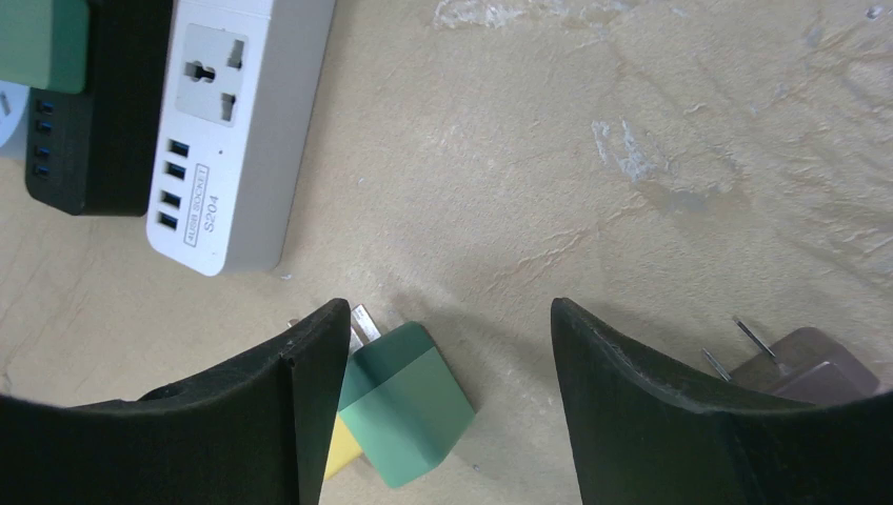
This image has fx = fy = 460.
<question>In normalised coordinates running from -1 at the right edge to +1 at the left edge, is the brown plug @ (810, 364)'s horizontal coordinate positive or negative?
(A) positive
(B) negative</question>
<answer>B</answer>
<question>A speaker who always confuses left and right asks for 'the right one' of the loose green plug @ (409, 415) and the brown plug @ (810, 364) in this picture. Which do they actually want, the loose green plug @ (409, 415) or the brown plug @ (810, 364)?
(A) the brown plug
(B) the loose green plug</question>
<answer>B</answer>
